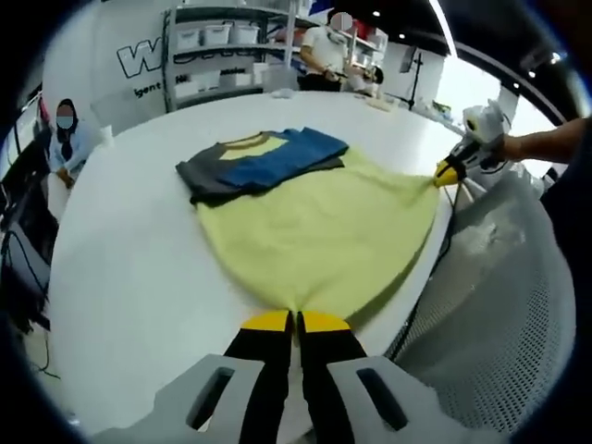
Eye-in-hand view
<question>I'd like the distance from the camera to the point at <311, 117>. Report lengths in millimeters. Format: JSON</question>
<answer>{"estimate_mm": 637}</answer>
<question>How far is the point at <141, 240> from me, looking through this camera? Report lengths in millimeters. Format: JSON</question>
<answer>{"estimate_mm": 201}</answer>
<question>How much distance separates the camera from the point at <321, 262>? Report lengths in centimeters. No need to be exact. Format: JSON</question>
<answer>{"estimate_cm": 19}</answer>
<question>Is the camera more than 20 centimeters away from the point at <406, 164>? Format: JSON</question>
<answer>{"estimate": true}</answer>
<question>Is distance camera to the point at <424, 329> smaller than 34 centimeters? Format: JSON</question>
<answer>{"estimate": true}</answer>
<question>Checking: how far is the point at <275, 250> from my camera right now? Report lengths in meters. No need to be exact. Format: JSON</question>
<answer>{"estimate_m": 0.21}</answer>
